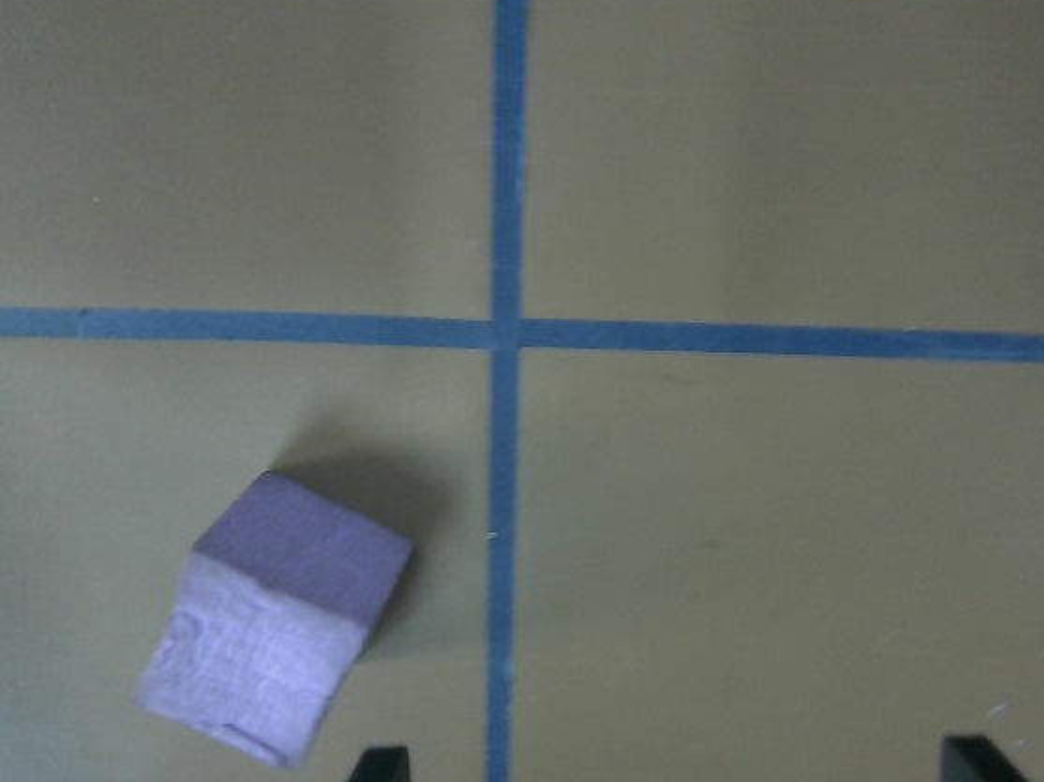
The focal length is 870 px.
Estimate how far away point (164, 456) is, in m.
0.30
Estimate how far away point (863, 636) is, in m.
0.33
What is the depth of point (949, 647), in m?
0.33
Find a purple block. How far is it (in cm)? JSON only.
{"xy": [272, 616], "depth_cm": 25.5}
